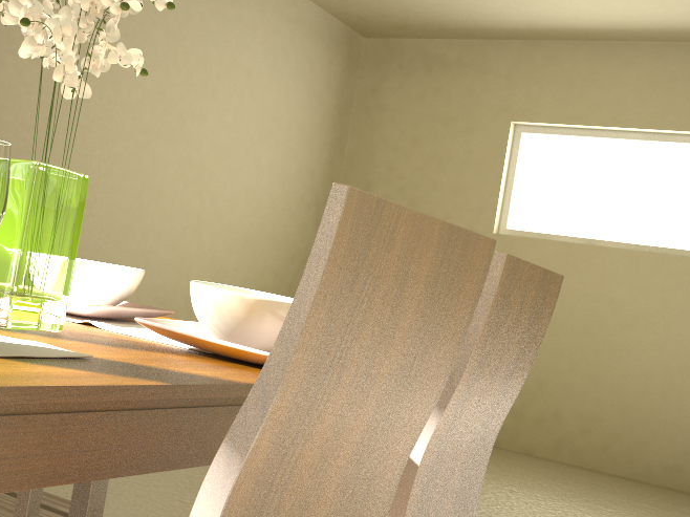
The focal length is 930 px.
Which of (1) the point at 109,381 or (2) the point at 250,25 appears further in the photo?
(2) the point at 250,25

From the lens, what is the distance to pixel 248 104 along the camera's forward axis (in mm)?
6349

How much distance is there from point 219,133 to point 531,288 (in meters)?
4.90

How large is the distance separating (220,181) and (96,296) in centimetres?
446

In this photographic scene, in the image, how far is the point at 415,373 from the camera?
3.35ft

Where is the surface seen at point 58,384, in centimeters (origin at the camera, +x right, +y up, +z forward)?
(-28, -12, 92)

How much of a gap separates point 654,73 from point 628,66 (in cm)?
19

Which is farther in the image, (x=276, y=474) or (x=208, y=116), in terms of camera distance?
(x=208, y=116)

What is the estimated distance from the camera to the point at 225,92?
613cm

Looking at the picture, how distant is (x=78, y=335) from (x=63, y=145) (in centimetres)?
376

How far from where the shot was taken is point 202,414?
112 cm

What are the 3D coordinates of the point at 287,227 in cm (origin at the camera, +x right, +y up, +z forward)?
(-43, 24, 696)

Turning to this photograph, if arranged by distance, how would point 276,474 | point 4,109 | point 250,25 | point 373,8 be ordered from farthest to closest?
point 373,8 → point 250,25 → point 4,109 → point 276,474

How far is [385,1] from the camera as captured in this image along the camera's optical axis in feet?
21.5

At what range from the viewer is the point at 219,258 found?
630 centimetres

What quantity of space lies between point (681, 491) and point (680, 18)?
305cm

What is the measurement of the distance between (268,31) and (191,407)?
5.63 meters

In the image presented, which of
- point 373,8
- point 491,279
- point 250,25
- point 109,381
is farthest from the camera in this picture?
point 373,8

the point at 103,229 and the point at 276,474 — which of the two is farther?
the point at 103,229

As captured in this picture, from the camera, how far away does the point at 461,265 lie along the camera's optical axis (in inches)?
40.4

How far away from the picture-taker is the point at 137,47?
212 inches

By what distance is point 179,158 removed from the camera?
582 cm

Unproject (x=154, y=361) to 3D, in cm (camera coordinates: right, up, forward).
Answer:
(-26, -14, 127)
